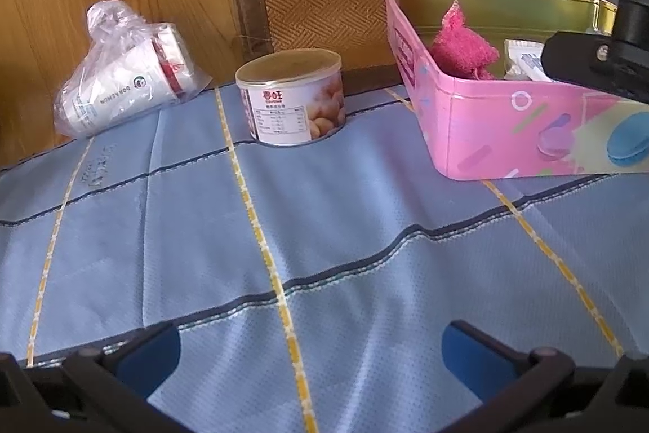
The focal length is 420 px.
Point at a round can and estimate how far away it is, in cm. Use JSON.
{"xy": [292, 93], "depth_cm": 29.4}
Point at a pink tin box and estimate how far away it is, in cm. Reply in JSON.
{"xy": [498, 128], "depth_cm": 23.3}
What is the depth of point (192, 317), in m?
0.21
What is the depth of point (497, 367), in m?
0.10
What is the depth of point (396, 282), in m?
0.21
